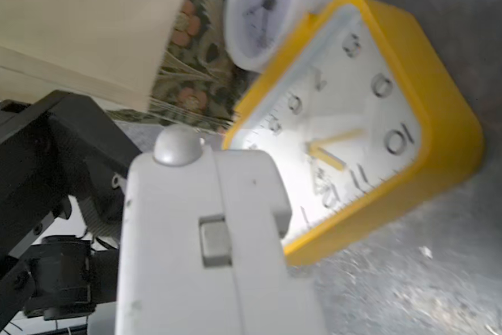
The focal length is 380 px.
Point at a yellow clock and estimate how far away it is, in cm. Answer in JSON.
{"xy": [361, 119], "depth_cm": 19.4}
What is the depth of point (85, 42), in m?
0.257
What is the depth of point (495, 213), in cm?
16.5
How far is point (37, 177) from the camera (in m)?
0.167
